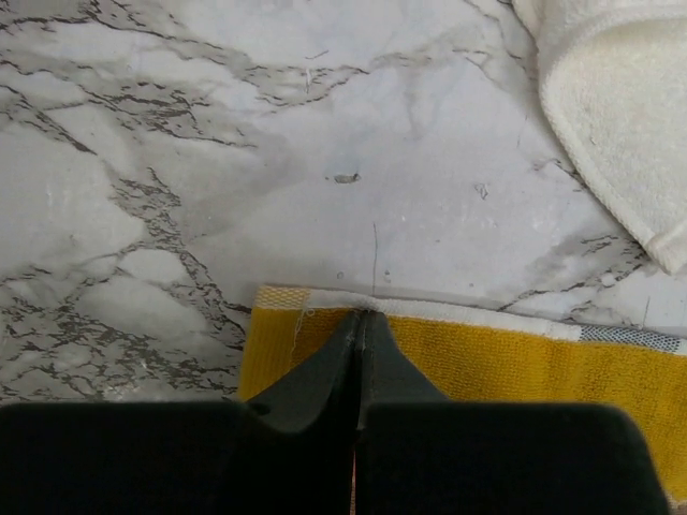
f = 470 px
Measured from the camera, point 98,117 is 14 centimeters away.
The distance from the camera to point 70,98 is 13 centimeters.
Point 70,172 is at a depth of 14 centimeters.
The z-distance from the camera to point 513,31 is 15 centimeters.
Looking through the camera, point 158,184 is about 14 centimeters away.
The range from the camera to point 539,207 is 16 centimeters.
